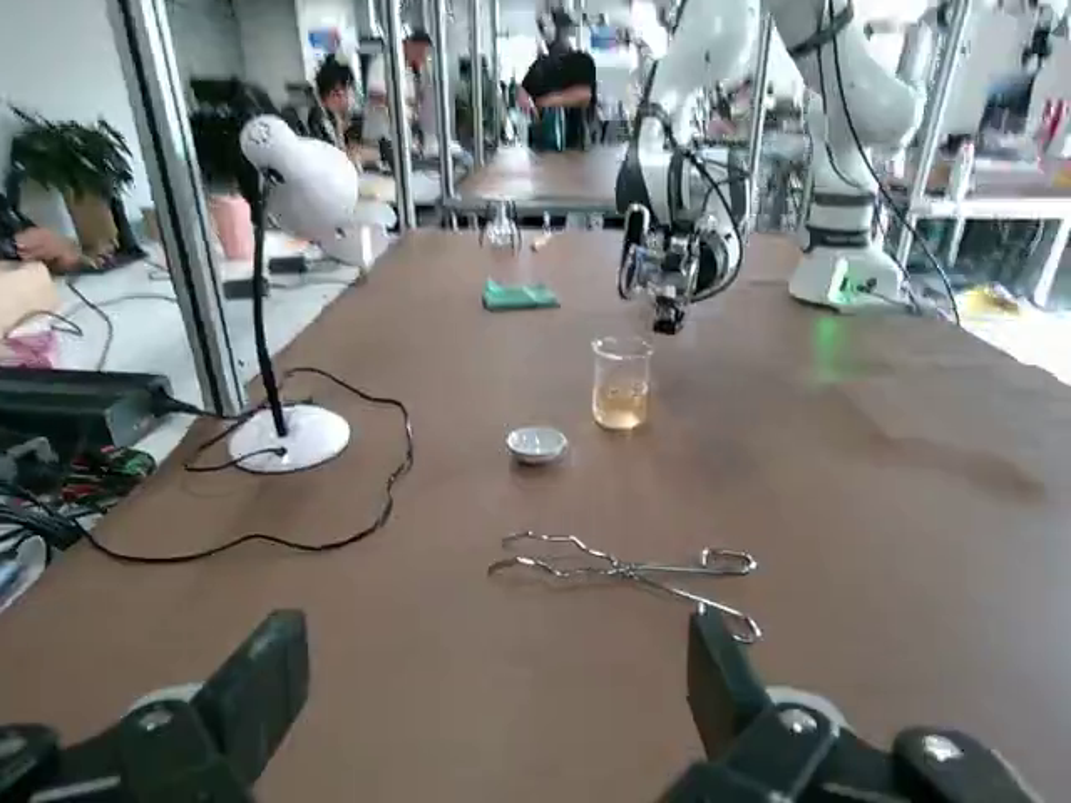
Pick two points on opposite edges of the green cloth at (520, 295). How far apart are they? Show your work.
Real size ≈ 14.3 cm
Edge pixels: (482, 295), (554, 295)
Size in the image = 554 − 482 = 72 px
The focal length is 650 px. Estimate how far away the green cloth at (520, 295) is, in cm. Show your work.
Depth = focal length × real size / size in the image = 650 × 14.3 / 72 = 129.1 cm
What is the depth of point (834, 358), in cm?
101.5
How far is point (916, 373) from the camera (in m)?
0.966
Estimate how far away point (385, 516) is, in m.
0.650
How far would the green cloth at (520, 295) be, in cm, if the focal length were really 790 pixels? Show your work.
Depth = focal length × real size / size in the image = 790 × 14.3 / 72 = 156.9 cm
